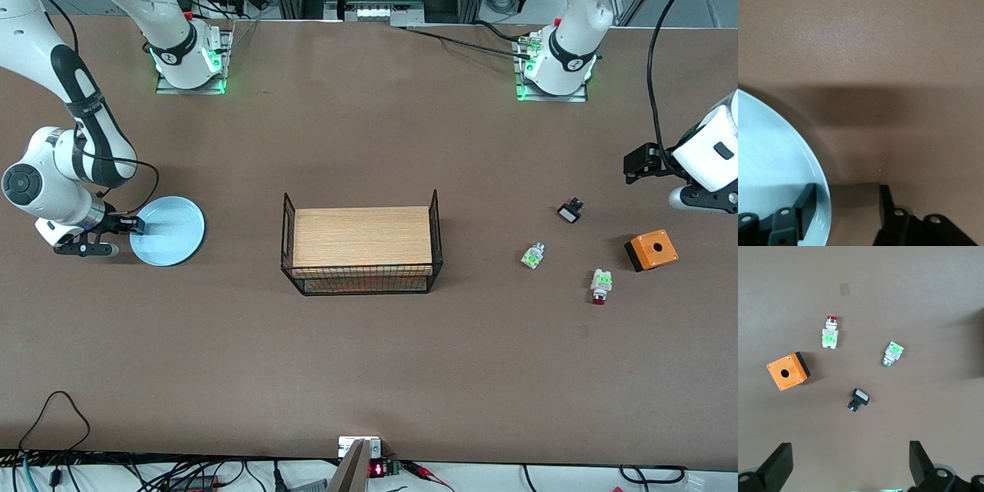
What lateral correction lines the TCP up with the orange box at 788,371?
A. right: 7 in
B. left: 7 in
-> B
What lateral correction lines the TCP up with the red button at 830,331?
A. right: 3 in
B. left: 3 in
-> B
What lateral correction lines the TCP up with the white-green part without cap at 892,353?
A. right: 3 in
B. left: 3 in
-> A
